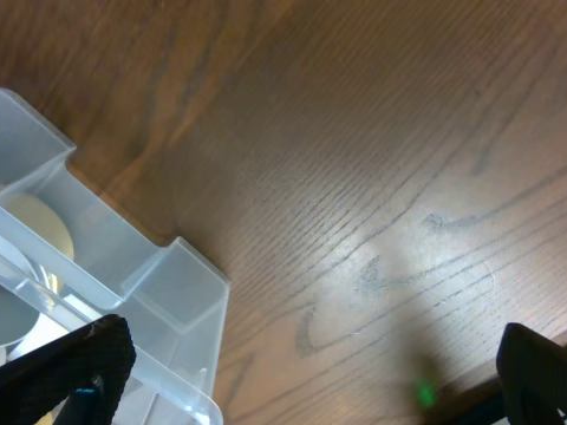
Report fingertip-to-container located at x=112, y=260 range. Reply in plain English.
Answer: roughly 29.0cm
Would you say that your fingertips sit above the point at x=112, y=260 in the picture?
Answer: no
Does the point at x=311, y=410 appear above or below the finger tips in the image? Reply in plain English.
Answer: The point at x=311, y=410 appears below the finger tips in the image.
